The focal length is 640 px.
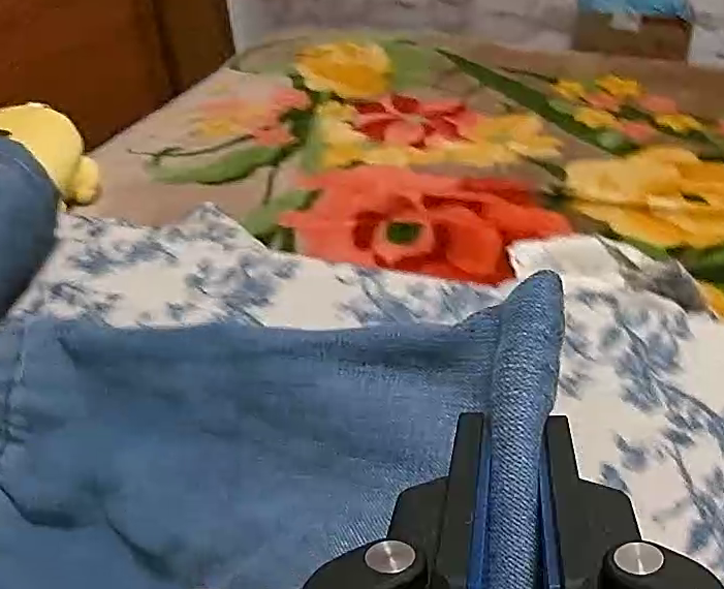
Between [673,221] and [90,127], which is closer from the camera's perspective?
[673,221]

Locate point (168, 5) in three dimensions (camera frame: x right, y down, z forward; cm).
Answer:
(-46.6, -63.0, 131.6)

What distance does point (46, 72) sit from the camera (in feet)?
3.476

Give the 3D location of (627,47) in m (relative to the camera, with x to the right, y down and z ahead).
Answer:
(0.678, -0.661, 1.518)

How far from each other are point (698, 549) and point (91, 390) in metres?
0.272

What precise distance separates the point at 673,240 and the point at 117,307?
2.211 ft

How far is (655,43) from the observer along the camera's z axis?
4.920ft

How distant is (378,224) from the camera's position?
34.03 inches

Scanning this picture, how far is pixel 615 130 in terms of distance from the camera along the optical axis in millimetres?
1004

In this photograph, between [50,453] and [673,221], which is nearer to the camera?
[50,453]

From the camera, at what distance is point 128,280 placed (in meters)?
0.451

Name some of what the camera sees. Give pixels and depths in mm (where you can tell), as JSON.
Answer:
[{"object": "yellow plush toy", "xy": [37, 152]}, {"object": "pants", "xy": [228, 436], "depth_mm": 246}]

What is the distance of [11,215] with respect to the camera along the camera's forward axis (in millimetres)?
435

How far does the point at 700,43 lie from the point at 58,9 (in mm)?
1685

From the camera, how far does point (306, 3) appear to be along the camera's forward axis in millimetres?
2094

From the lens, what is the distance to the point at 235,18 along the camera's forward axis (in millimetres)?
2172

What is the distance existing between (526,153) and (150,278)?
2.291 ft
